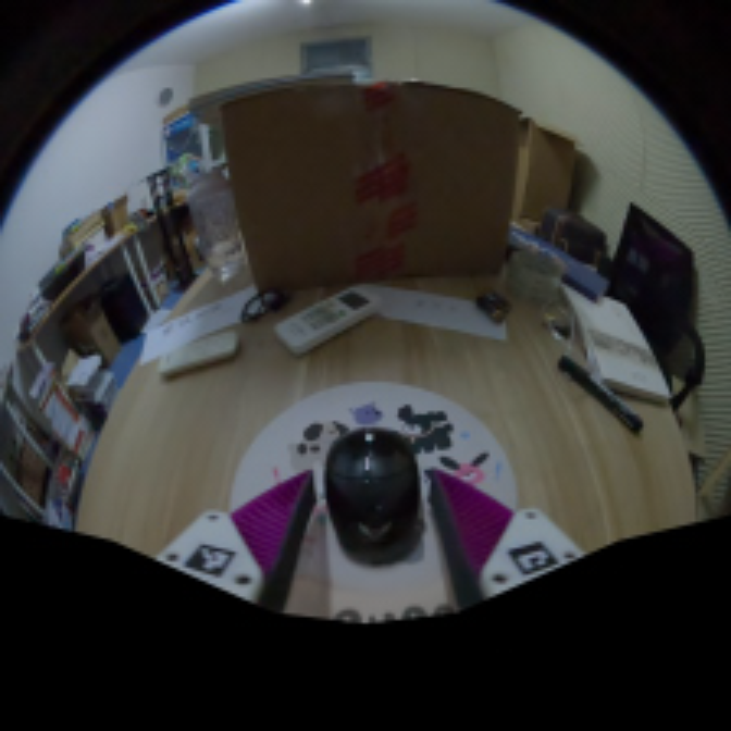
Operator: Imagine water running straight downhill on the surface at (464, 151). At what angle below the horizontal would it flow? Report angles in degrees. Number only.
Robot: 89
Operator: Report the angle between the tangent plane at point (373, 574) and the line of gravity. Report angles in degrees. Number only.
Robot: 90
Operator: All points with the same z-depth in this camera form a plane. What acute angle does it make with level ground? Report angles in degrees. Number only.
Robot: 47
